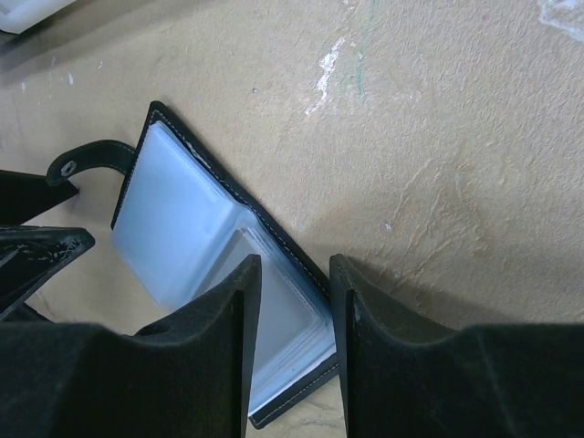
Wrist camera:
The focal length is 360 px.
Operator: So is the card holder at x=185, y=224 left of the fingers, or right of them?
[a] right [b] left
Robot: [b]
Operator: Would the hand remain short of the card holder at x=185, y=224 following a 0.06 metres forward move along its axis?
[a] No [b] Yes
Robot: [a]
